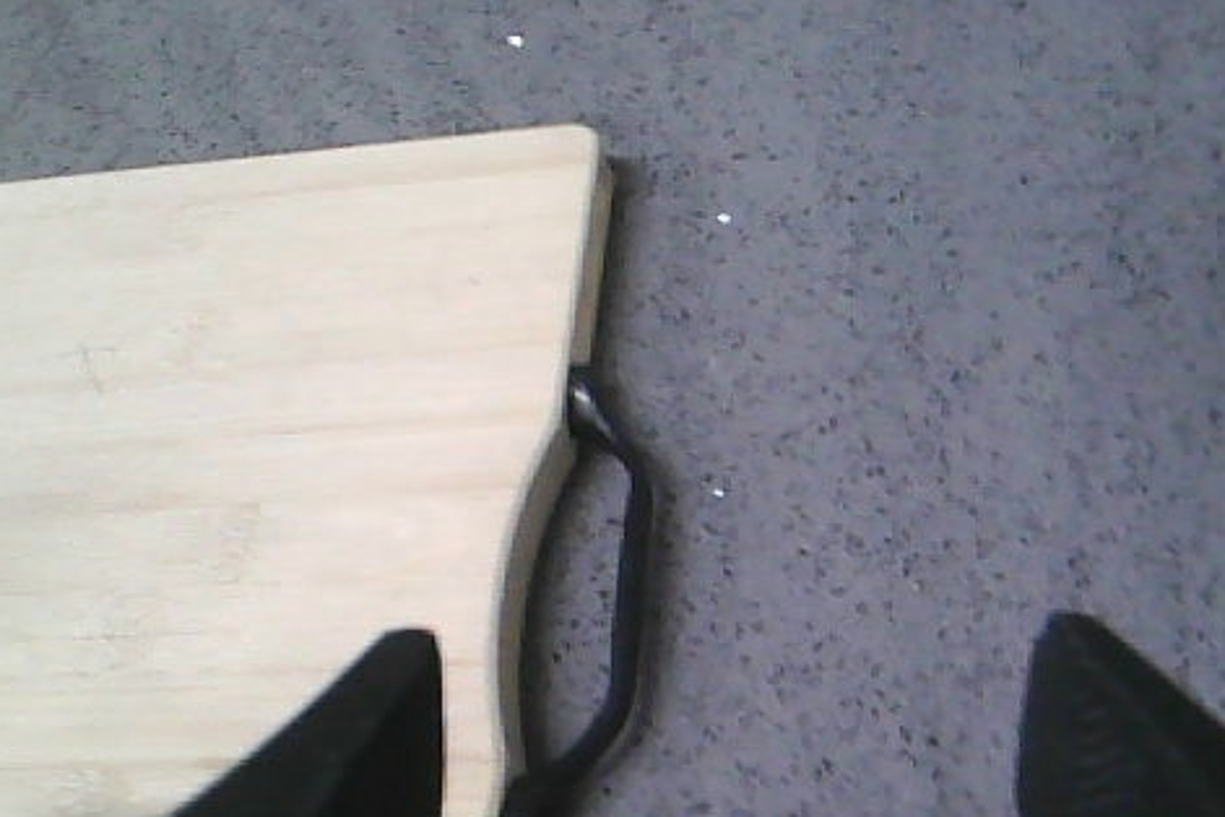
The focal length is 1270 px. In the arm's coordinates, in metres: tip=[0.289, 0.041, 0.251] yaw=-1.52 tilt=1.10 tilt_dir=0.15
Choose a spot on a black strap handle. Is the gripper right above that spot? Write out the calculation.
Black strap handle: pixel (539, 797)
Going straight down, the gripper lands: below the picture
Gap right in the picture ≈ -0.062 m
Gap up in the picture ≈ 0.044 m
Picture right, in the arm's axes = (cos(yaw), sin(yaw)) = (cos(-1.52), sin(-1.52)) = (0.051, -0.999)
Picture up, in the arm's axes = (-sin(yaw), cos(yaw)) = (0.999, 0.051)
Move = gap right × picture right + gap up × picture up = -0.062 × (0.051, -0.999) + 0.044 × (0.999, 0.051) = (0.041, 0.064) m
Goal = tip + move = (0.289, 0.041) + (0.041, 0.064) = (0.330, 0.105) m
Distance to move = √(0.041² + 0.064²) = 0.076 m
Lined up (within 0.02 m)? 0.076 ≥ 0.02, so no
